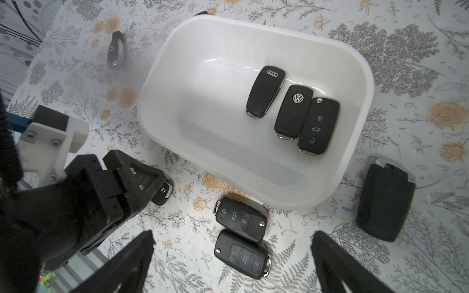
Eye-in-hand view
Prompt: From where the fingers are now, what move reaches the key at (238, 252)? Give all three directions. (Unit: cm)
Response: Right by 0.7 cm, down by 10.6 cm, forward by 6.1 cm.

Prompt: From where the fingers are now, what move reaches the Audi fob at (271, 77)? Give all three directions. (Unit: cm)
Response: Right by 5.1 cm, up by 6.7 cm, forward by 17.4 cm.

